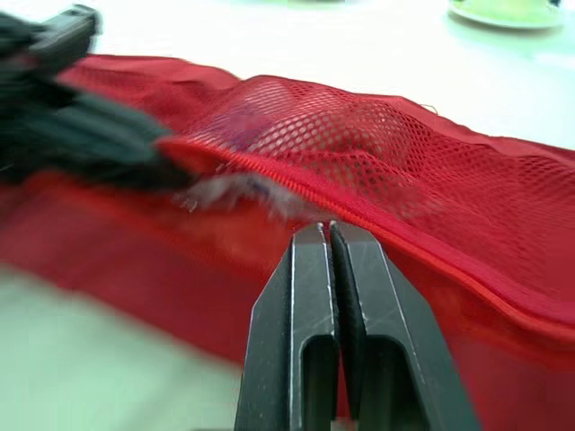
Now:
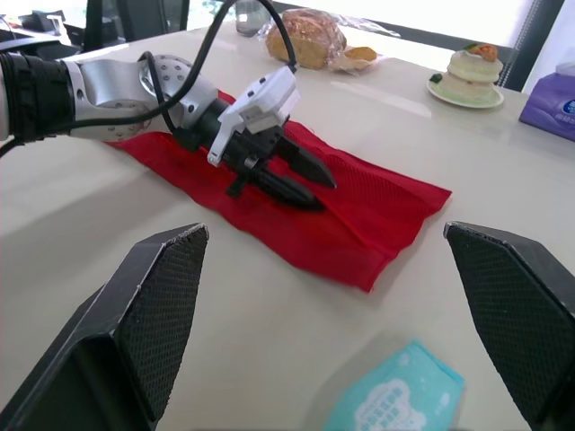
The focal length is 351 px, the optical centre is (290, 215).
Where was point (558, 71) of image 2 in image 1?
out of view
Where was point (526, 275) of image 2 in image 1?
on the gripper
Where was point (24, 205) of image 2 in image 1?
out of view
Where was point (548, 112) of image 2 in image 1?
out of view
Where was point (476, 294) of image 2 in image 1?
on the gripper
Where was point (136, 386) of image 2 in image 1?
on the gripper
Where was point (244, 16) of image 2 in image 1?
out of view
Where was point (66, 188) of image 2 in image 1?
out of view
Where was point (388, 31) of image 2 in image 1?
out of view
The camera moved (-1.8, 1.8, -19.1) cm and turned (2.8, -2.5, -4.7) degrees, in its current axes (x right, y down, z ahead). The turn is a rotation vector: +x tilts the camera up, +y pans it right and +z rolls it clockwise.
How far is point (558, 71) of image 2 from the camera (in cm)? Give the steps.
Same point in image 1: out of view, so can't triangulate
Estimated depth: about 47.5 cm
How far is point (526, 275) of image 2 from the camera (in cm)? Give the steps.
Same point in image 1: it moves with the camera, so can't triangulate
Estimated depth: about 6.8 cm
